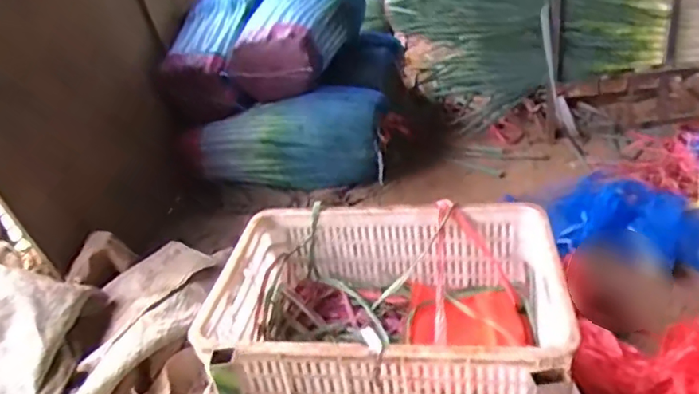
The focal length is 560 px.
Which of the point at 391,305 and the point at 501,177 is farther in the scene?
the point at 501,177

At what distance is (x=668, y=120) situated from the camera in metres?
1.718

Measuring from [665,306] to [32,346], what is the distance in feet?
3.892

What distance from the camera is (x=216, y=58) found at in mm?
1634

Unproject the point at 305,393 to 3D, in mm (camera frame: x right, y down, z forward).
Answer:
(-63, 278, 799)

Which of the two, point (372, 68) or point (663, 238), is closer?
point (663, 238)

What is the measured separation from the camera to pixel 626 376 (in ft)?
3.023

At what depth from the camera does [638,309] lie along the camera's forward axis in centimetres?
110.4

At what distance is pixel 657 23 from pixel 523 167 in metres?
0.574

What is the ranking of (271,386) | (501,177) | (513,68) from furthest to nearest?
(513,68) > (501,177) > (271,386)

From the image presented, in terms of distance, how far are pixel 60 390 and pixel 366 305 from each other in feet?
1.871

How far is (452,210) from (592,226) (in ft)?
1.557

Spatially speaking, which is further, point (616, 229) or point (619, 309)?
point (616, 229)

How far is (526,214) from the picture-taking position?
0.942 m

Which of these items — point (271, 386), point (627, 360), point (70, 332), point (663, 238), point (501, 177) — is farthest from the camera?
point (501, 177)

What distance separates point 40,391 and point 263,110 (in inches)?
37.43

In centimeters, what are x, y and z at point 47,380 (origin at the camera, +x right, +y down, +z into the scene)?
(-53.6, 32.6, 100.1)

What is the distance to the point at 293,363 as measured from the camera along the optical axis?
2.505 ft

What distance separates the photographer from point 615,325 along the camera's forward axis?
1.074 m

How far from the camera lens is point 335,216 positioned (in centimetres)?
101.1

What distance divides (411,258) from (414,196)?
20.69 inches

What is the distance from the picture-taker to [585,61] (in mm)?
1642

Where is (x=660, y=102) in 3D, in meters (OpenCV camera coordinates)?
(0.956, -0.290, 1.735)
